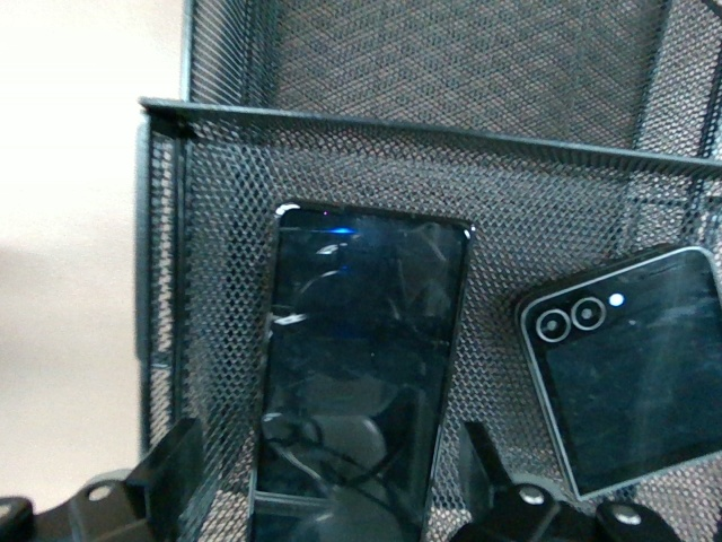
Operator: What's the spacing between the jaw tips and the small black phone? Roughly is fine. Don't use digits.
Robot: one hundred fourteen millimetres
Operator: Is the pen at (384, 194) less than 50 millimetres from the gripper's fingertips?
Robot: not visible
